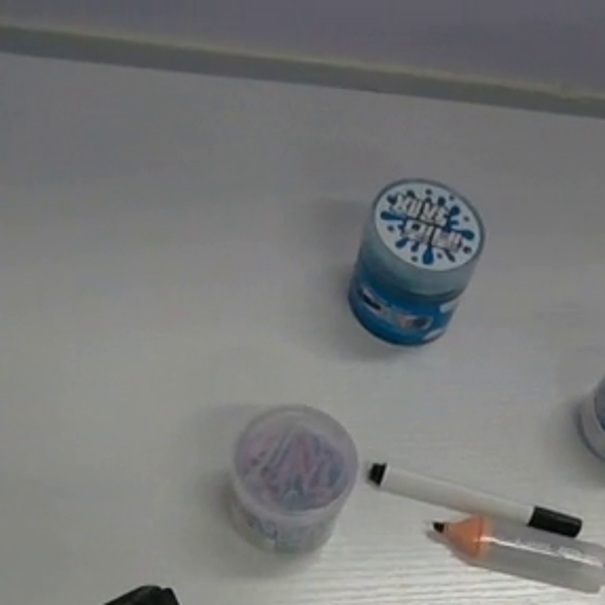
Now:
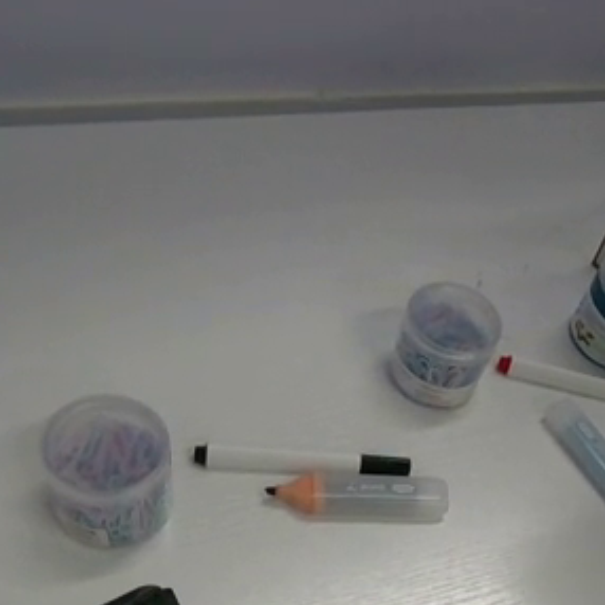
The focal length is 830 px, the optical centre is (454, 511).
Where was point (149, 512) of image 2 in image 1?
[319, 530]
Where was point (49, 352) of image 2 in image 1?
[252, 333]
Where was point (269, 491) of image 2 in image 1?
[437, 526]
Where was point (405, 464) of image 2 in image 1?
[575, 525]
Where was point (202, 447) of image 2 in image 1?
[380, 466]
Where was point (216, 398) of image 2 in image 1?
[403, 414]
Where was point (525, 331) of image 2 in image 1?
out of view
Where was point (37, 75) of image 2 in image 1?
[290, 30]
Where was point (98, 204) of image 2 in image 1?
[325, 180]
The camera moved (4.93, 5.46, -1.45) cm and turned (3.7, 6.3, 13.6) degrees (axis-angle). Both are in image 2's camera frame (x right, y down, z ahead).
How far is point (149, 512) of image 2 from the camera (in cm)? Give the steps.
Match in image 1: (319, 530)
Lens distortion: small
Without the rotation = (319, 530) rotated by (-3.7, -6.3, -13.6) degrees = (238, 628)
Shift in y = 628 - 512 = 116 px
Pixels from centre = 628 - 511 = 117 px
Depth = (focal length × move down - pixels from centre × move ahead) / shift = (830 × 5.46 - 117 × (-1.45)) / 116 = (4531.8 - (-169.65)) / 116 = 4701.45 / 116 = 40.5 cm
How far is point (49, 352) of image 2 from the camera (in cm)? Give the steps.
Match in image 1: (252, 333)
Lens distortion: small
Without the rotation = (252, 333) rotated by (-3.7, -6.3, -13.6) degrees = (124, 447)
Shift in y = 447 - 352 = 95 px
Pixels from centre = 447 - 511 = -64 px
Depth = (focal length × move down - pixels from centre × move ahead) / shift = (830 × 5.46 - (-64) × (-1.45)) / 95 = (4531.8 - 92.8) / 95 = 4439 / 95 = 46.7 cm
